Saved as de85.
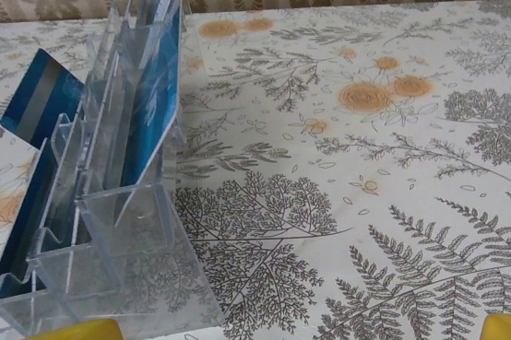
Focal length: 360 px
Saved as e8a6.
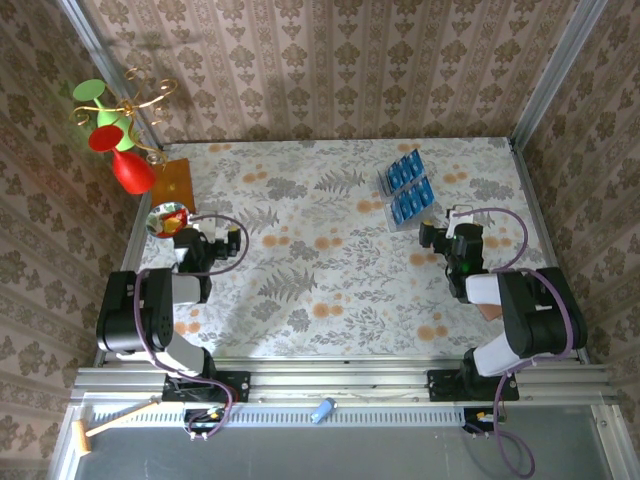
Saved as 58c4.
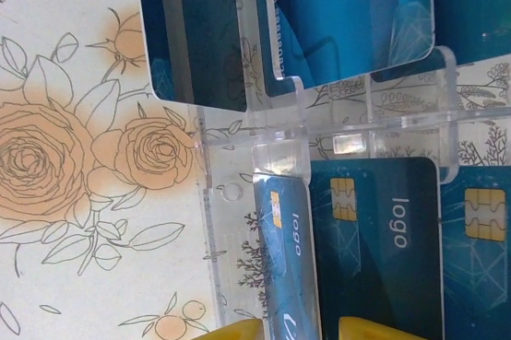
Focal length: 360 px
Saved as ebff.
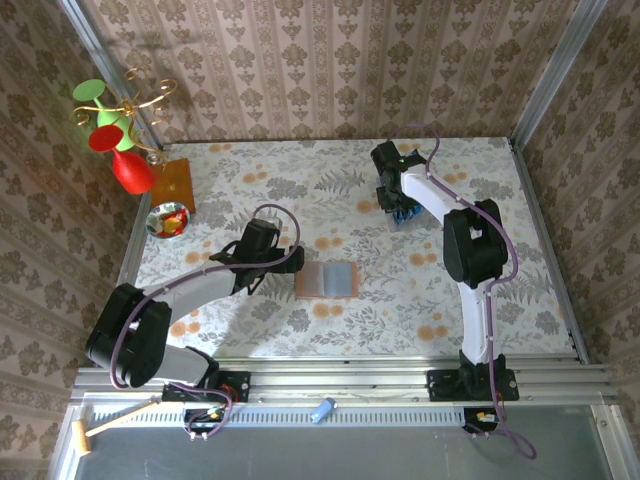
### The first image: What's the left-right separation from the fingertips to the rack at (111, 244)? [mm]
60 mm left

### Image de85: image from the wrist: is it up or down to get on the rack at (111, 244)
up

